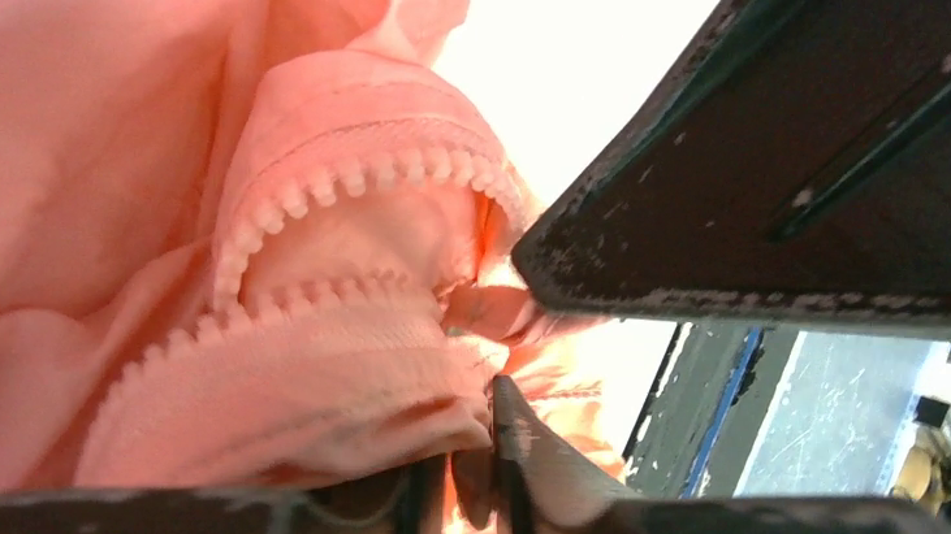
How far do I need to slide sideways to line up with the fabric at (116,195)? Roughly is fine. 6 centimetres to the left
What's the spacing between the jaw tips and the zipper teeth at (441,165)? Roughly is fine. 8 centimetres
Estimate depth: the fabric. Roughly is fine. 9 centimetres
